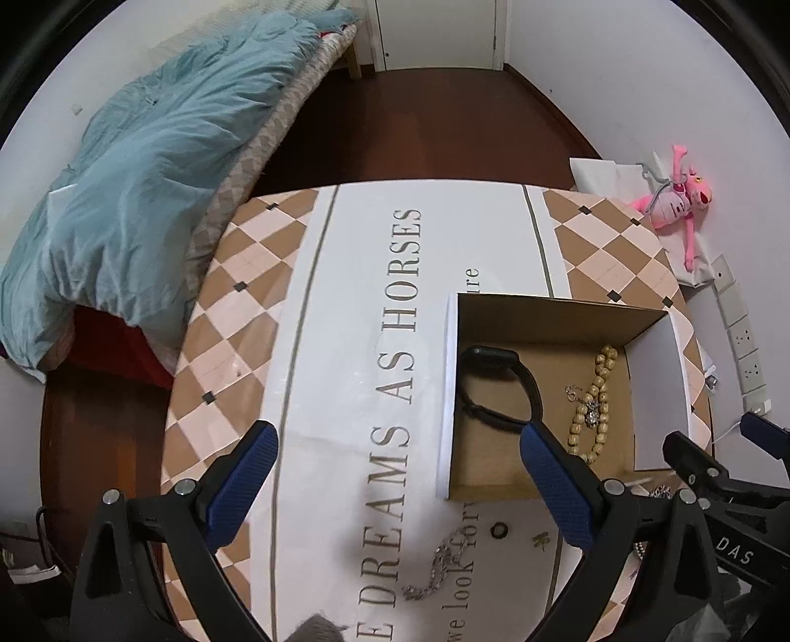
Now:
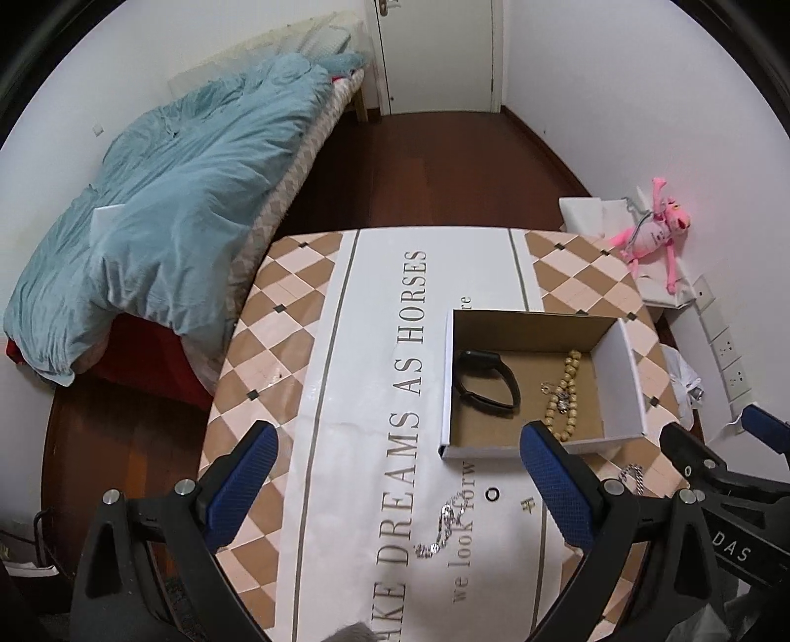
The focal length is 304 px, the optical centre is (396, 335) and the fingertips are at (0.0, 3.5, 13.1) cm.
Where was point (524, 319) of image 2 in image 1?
[548, 306]
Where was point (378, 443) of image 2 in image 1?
[358, 466]
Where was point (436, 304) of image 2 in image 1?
[433, 279]
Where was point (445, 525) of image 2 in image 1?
[440, 565]
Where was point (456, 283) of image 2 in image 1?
[460, 253]
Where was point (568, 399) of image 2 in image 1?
[598, 410]
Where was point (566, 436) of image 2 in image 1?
[593, 457]
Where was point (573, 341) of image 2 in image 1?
[606, 333]
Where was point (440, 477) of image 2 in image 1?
[435, 510]
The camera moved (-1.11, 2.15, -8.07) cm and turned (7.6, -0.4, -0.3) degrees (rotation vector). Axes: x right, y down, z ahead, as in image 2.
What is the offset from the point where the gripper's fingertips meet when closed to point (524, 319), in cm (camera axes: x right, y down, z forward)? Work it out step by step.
Match in image 1: (548, 306)
Lens distortion: too large to triangulate
Depth ≈ 26.3 cm
Right of the camera ≈ 11.8 cm
Down from the camera ≈ -1.5 cm
Offset = (right, down, depth) - fingertips = (11.8, -1.5, 26.3) - (0.0, 3.5, 13.1) = (11.8, -5.0, 13.2) cm
Between the fingers? no
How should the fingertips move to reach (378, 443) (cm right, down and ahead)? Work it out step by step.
Match in image 1: (358, 466)
Lens distortion: small
With the camera's turn undone = (358, 466) rotated by (-7.6, 0.4, 0.3) degrees = (357, 517)
Disparity in y = 517 - 443 = 74 px
Pixels from centre = 517 - 335 = 182 px
Depth = (focal length · move down - pixels from centre · move ahead) / disparity = (304 · 2.15 - 182 · (-8.07)) / 74 = (653.6 - (-1468.74)) / 74 = 2122.34 / 74 = 28.7 cm
Right of the camera ≈ -1.7 cm
Down from the camera ≈ 10.6 cm
Offset = (right, down, depth) - fingertips = (-1.7, 10.6, 28.7) - (0.0, 3.5, 13.1) = (-1.7, 7.1, 15.6) cm
Between the fingers? no
